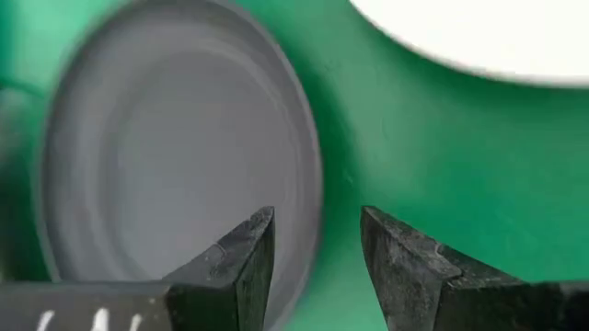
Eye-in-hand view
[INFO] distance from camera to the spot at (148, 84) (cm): 17
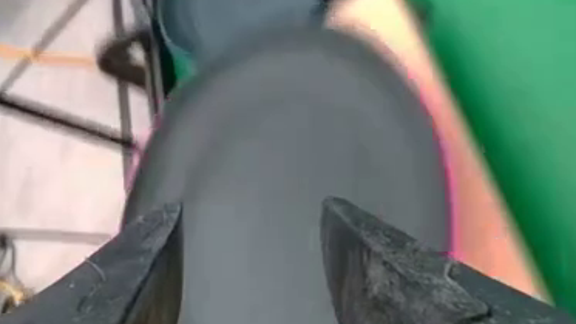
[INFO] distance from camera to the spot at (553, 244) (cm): 21
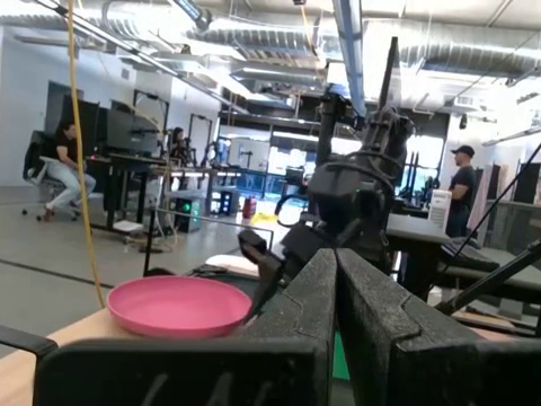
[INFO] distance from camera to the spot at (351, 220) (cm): 46
